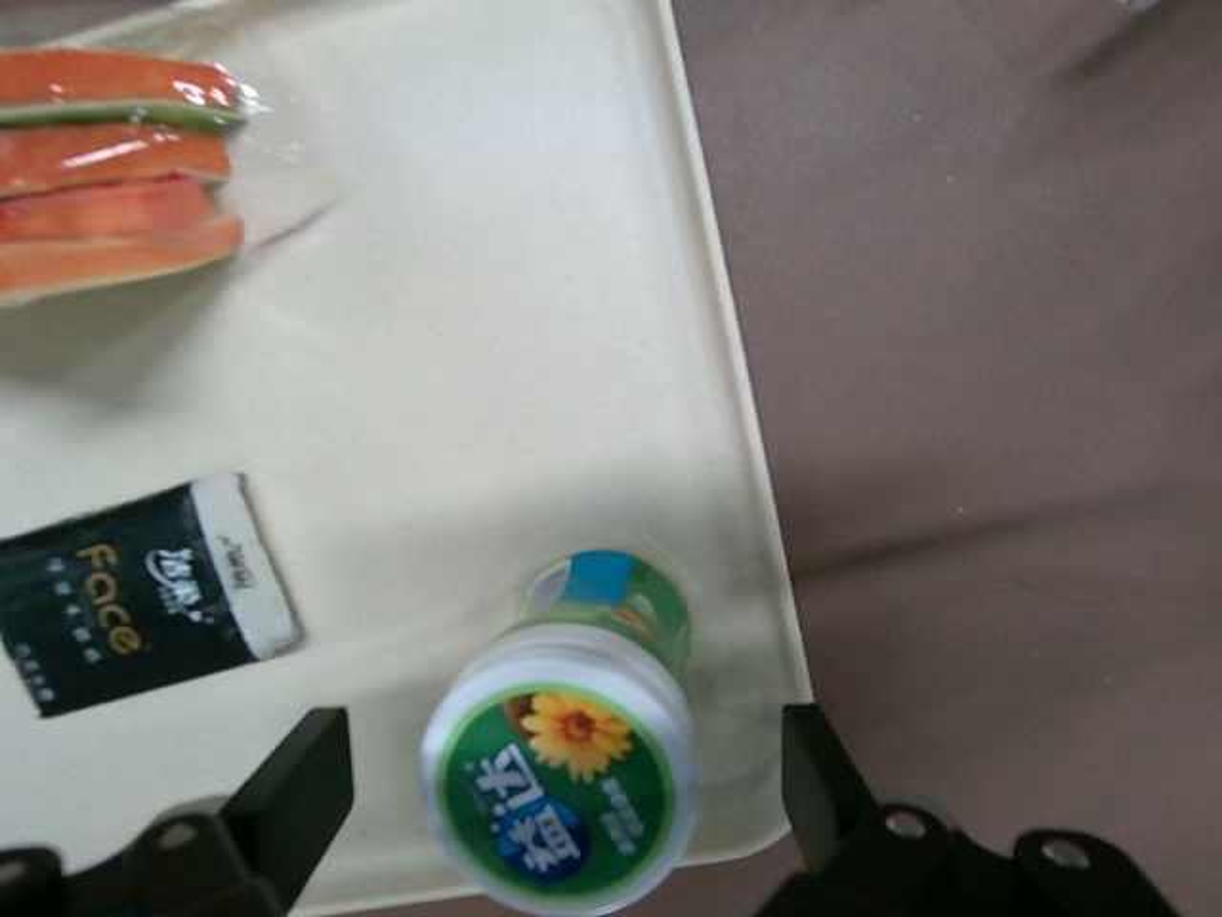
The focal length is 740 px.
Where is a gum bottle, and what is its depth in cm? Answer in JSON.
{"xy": [564, 776], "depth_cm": 13.8}
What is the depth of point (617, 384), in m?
0.207
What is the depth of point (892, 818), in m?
0.096
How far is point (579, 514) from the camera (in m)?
0.213
